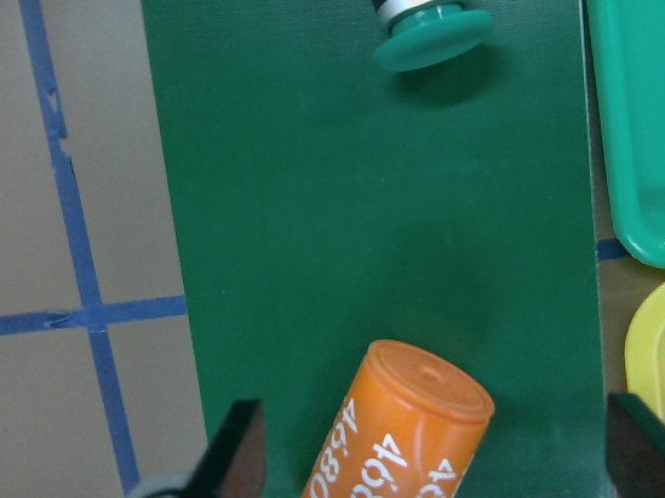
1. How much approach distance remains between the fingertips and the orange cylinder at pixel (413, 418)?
0.7 centimeters
